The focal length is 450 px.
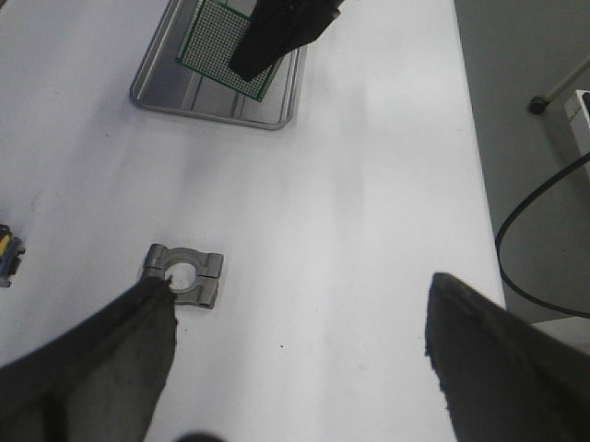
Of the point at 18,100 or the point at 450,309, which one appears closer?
the point at 450,309

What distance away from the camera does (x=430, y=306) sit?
0.108 m

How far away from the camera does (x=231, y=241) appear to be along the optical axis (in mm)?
348

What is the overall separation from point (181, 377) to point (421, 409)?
0.157 m

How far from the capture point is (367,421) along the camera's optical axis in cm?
28.9

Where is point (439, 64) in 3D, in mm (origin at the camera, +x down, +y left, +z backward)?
(-148, -156, -495)

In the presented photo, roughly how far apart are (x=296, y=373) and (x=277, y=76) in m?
0.283

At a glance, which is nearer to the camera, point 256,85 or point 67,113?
point 256,85

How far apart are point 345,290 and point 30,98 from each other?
0.320 m

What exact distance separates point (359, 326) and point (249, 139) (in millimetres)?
189

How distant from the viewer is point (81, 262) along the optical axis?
0.325m

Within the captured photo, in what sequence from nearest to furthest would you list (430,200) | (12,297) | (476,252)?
(12,297) < (476,252) < (430,200)

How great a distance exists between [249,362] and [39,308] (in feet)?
0.475

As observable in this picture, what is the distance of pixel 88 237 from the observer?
337 mm

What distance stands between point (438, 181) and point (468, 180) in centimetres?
2.9

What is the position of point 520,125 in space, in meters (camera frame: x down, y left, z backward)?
(-0.290, -0.870, -1.765)

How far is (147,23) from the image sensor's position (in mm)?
477

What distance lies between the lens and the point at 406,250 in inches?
14.22

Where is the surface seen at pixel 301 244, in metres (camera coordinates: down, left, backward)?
(0.034, -0.005, -0.354)

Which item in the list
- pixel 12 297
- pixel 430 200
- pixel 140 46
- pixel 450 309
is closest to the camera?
pixel 450 309

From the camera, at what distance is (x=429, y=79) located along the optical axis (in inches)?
18.89

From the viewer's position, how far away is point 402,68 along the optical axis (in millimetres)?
485

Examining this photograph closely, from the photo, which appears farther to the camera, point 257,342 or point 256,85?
point 256,85
